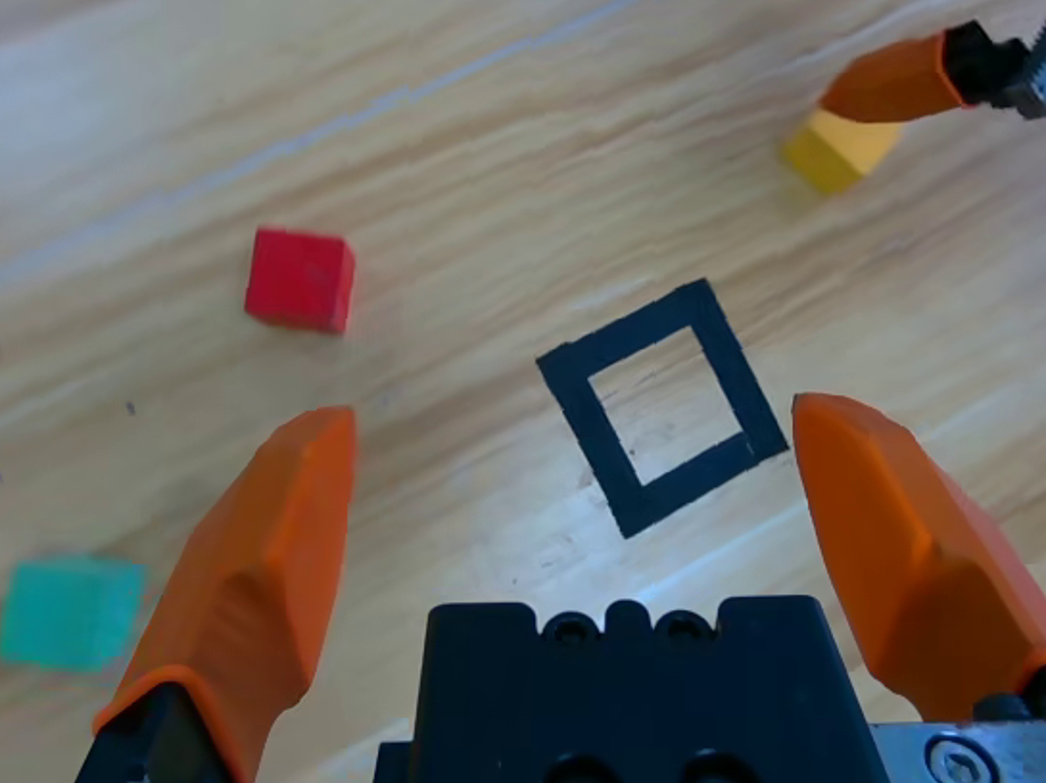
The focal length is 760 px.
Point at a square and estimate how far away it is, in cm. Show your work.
Position in the image: (640, 505)
Endpoints: (621, 318), (707, 492)
Apparent size = √((707 - 621)² + (492 - 318)²) = 194 px
Actual size ≈ 10.1 cm
Depth = focal length × actual size / apparent size = 760 × 10.1 / 194 = 39.6 cm
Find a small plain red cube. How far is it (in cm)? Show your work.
Position in the image: (298, 288)
Endpoints: (249, 272), (352, 288)
Apparent size = √((352 - 249)² + (288 - 272)²) = 104 px
Actual size ≈ 4.5 cm
Depth = focal length × actual size / apparent size = 760 × 4.5 / 104 = 32.9 cm
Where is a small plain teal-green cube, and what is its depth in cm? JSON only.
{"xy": [73, 605], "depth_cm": 32.0}
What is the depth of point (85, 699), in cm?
35.2
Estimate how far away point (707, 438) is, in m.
0.397
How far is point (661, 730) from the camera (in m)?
0.067
